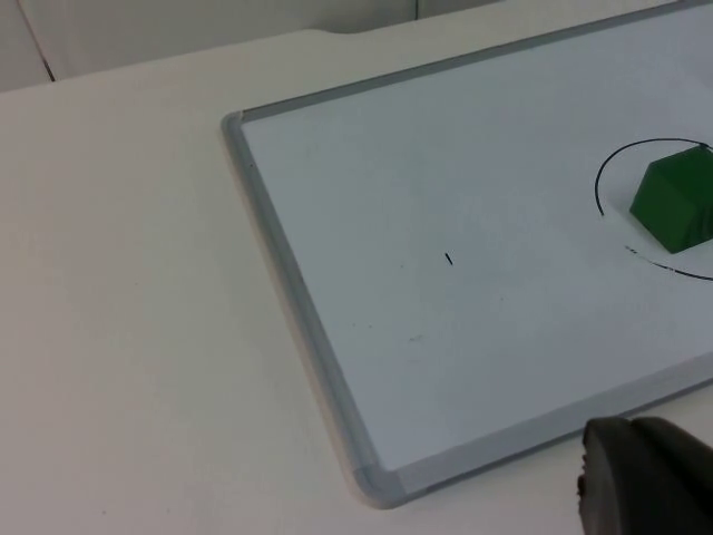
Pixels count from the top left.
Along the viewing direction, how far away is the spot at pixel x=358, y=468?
0.402 metres
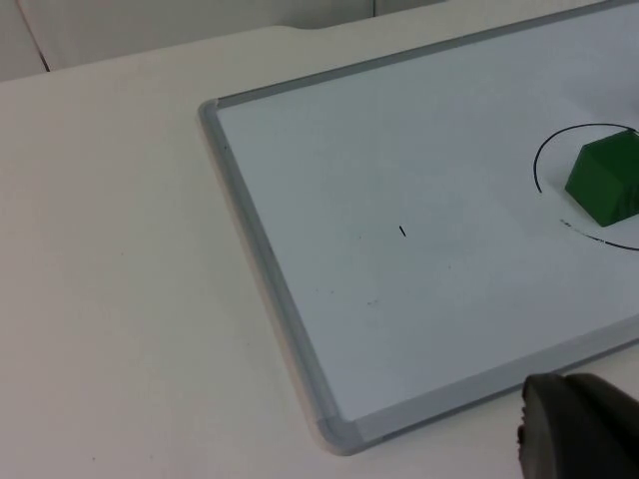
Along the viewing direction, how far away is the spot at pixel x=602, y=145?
0.490 metres
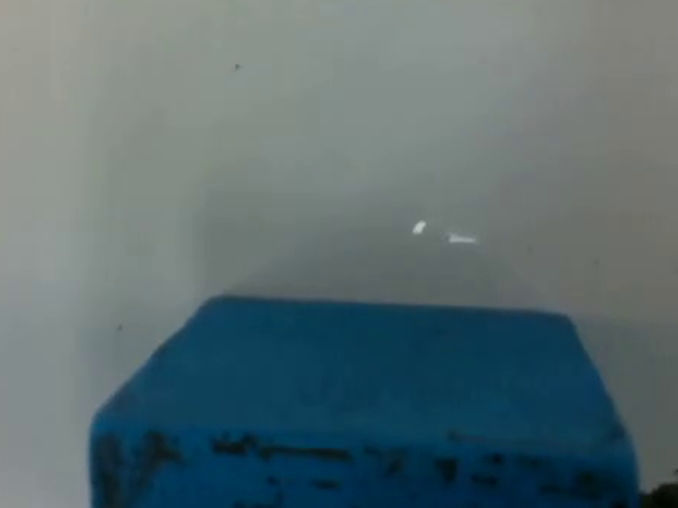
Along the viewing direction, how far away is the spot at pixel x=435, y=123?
0.128 metres
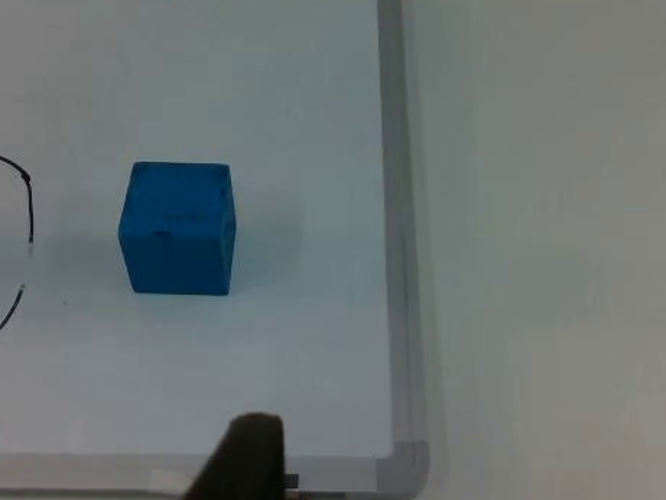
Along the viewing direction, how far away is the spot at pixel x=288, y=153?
0.523 metres
